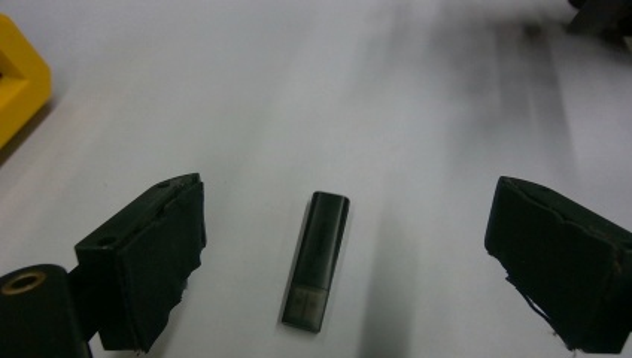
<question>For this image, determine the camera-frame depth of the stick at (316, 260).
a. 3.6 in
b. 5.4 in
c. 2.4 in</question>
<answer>b. 5.4 in</answer>
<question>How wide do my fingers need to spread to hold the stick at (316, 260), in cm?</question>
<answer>1.7 cm</answer>
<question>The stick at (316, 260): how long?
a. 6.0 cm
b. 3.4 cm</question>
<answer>a. 6.0 cm</answer>
